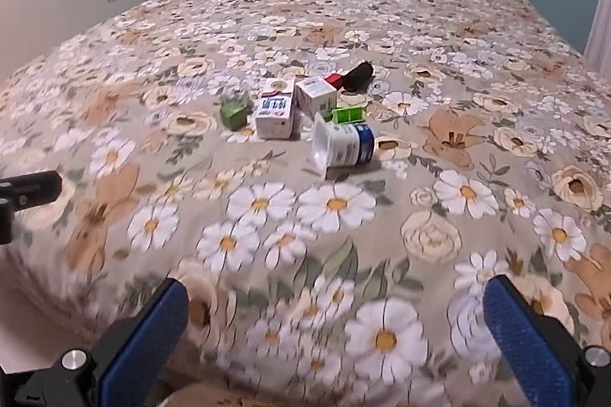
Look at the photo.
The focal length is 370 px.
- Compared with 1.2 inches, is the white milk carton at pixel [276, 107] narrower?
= no
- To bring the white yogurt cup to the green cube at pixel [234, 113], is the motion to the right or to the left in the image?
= left
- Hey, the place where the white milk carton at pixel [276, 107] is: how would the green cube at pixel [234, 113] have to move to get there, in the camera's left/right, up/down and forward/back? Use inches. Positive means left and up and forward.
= (-2.5, 0.2, -0.3)
